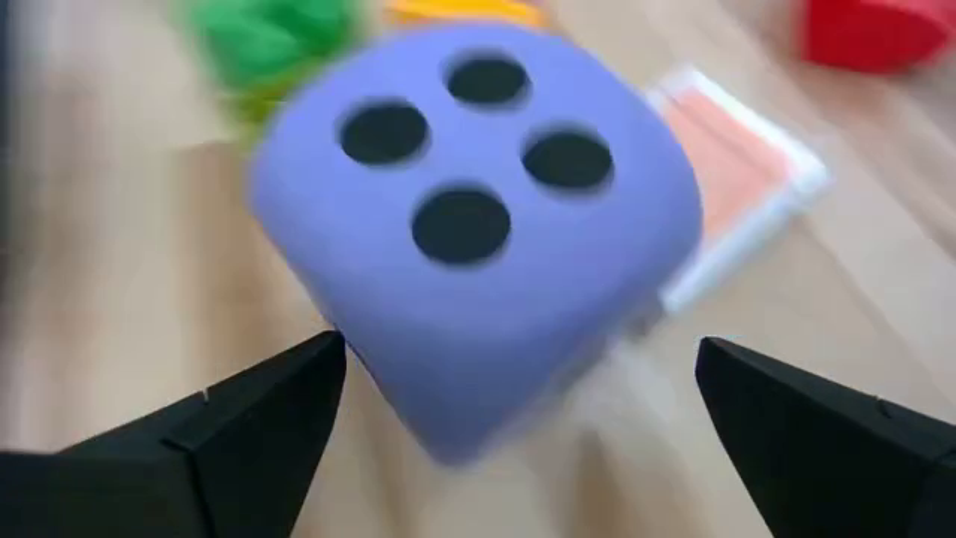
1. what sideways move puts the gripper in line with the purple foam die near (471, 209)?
Left 0.012m.
